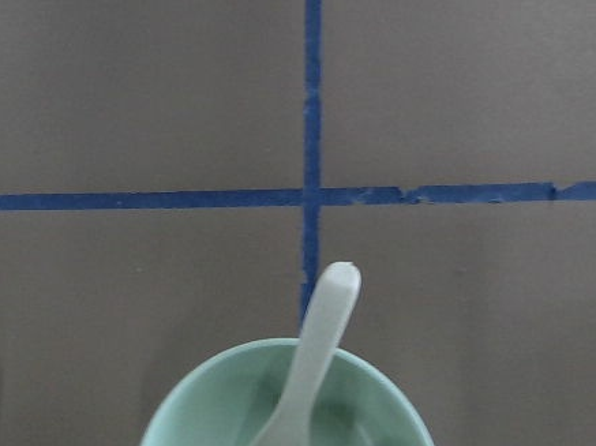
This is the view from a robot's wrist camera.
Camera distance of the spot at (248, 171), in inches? 14.3 in
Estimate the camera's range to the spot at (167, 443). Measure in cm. 29.8 cm
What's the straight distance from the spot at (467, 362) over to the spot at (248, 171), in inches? 6.2 in
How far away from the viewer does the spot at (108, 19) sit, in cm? 39.8 cm
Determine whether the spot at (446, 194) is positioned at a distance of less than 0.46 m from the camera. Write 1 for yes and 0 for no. 1
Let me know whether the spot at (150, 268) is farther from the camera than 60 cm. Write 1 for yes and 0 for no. 0
